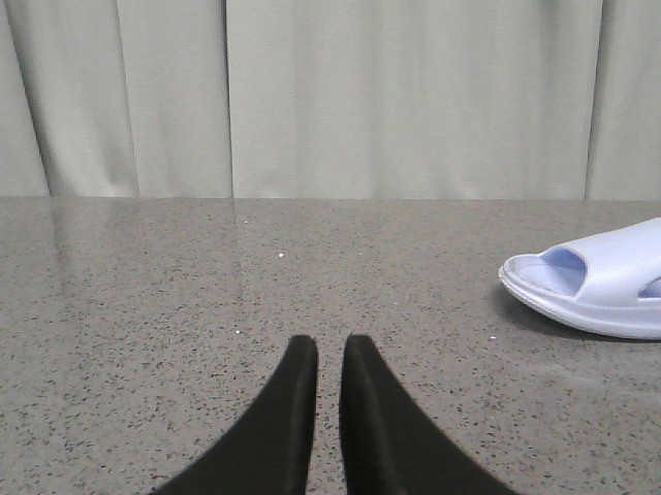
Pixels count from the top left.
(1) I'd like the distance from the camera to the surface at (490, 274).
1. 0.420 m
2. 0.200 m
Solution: 1.
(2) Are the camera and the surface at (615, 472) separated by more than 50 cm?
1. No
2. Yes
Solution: 1.
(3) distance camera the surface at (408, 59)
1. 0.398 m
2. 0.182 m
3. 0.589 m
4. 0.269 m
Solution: 3.
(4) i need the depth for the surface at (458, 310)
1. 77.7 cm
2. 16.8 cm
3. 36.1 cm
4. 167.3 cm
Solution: 3.
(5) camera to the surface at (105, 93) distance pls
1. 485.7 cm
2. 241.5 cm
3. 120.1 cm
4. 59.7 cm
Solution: 4.
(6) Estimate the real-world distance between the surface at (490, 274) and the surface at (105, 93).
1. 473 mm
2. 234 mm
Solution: 1.
